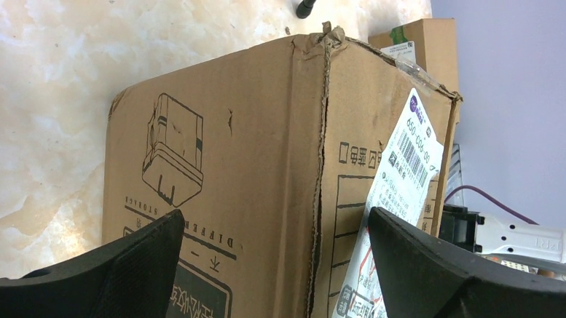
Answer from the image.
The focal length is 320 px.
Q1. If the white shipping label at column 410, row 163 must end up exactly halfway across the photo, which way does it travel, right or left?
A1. left

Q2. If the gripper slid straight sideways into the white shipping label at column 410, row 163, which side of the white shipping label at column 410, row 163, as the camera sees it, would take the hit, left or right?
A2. left

